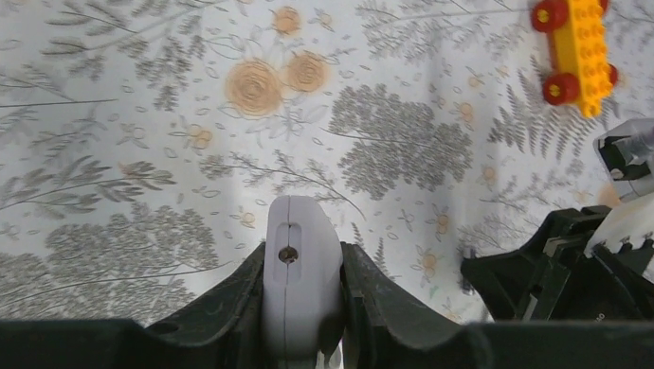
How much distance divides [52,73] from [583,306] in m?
0.352

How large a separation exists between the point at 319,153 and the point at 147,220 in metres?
0.132

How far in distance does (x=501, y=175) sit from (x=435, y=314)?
12.30 inches

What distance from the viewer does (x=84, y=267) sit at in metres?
0.263

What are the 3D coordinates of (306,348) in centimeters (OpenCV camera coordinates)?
(-0.5, 3.9, 9.6)

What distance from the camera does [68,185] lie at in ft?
0.850

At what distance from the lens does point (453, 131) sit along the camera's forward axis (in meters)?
0.347

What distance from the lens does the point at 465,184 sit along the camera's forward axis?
352 mm

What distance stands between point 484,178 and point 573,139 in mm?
107

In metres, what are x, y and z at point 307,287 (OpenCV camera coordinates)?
(-0.005, 0.025, 0.099)

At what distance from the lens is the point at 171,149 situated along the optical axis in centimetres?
27.8

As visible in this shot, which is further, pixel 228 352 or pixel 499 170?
pixel 499 170

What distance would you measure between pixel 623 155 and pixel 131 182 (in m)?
0.291

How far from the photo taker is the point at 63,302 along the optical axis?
260 millimetres

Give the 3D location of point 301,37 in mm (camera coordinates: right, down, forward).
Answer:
(-19, -108, 304)

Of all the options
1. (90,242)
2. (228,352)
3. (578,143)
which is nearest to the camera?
(228,352)

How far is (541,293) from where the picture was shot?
24.6 centimetres

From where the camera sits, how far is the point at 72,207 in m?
0.260

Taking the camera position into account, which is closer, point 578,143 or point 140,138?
point 140,138

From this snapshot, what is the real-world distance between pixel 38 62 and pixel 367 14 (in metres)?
0.228

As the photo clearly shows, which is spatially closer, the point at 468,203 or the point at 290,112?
the point at 290,112

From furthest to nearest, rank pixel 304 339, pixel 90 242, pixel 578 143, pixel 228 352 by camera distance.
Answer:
pixel 578 143 → pixel 90 242 → pixel 304 339 → pixel 228 352

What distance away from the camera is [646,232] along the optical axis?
0.237 meters
